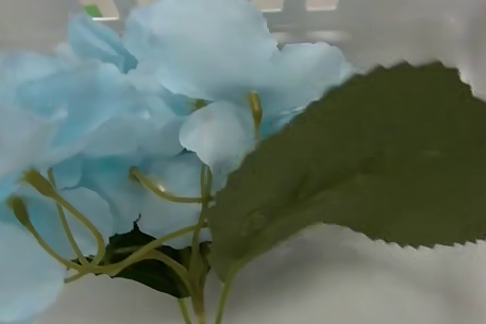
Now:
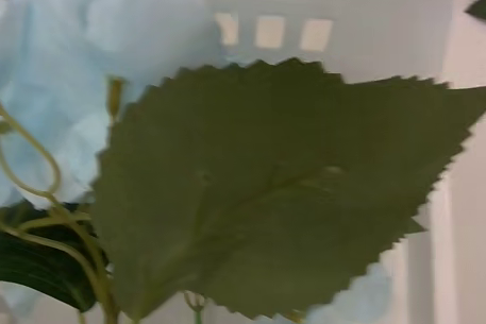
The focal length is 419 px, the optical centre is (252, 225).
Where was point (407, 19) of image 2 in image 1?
out of view
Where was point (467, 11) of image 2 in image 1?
out of view
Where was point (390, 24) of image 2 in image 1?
out of view
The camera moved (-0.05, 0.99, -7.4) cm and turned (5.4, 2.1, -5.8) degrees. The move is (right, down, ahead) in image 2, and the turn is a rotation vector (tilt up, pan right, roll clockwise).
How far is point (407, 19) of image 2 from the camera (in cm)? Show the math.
In image 1: out of view, so can't triangulate
Depth ~ 21.6 cm
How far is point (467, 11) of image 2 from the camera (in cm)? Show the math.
In image 1: out of view, so can't triangulate
Depth ~ 32.3 cm
